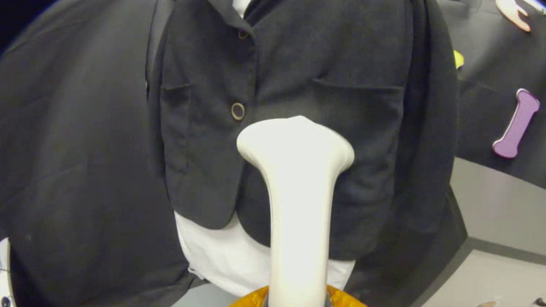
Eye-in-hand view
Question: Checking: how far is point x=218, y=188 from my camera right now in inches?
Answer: 11.9

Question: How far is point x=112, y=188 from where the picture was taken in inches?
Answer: 31.6

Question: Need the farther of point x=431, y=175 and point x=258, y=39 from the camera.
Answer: point x=258, y=39

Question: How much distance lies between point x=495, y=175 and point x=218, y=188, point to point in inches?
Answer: 19.3

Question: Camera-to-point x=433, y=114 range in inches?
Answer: 8.3

